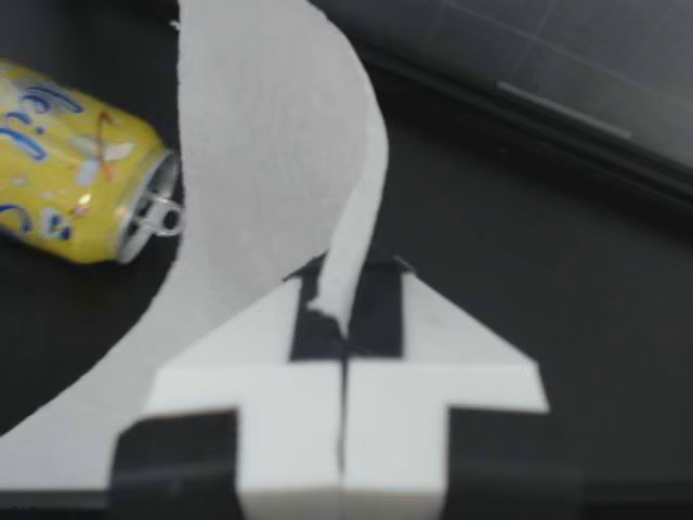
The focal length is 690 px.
Is the distance from the camera to point (60, 308) smaller than the distance from the camera to point (417, 56)?

Yes.

What's the camera's distance to point (42, 192)?

Maybe 268 millimetres.

Which has the larger depth value, point (82, 198) or point (135, 281)?

Point (135, 281) is deeper.

Can you tell how far point (488, 210) is from the camera?

It's roughly 382 millimetres from the lens.

From this vantage point, how far off is point (484, 303)?

347 millimetres from the camera.

Find the distance between point (488, 210) and point (60, 308).

It's about 225 millimetres.

what's the real distance point (484, 303) to point (42, 192)

Looks like 209 millimetres.

